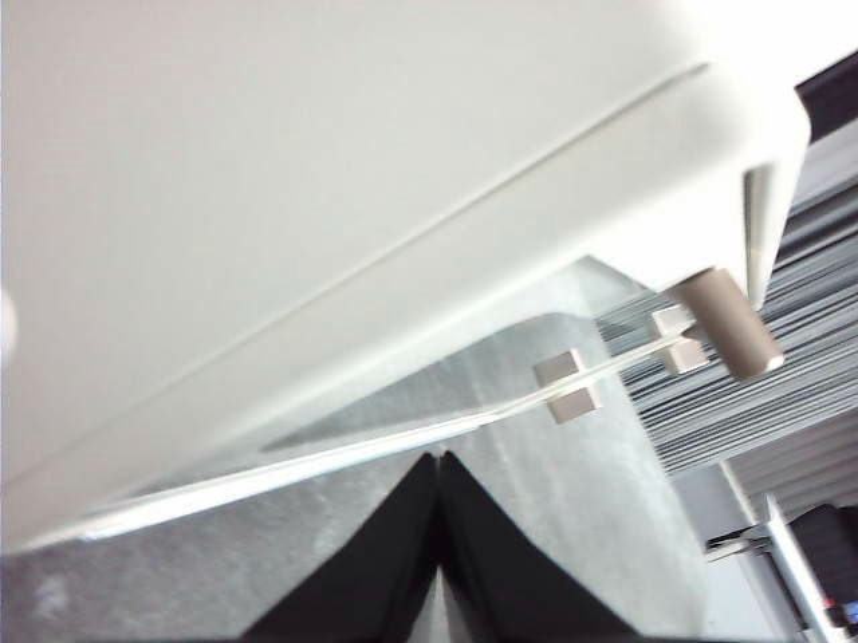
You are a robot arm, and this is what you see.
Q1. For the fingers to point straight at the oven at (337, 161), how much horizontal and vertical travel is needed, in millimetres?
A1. In its own frame, the gripper should go toward the oven at (337, 161) by 17mm left and 61mm up.

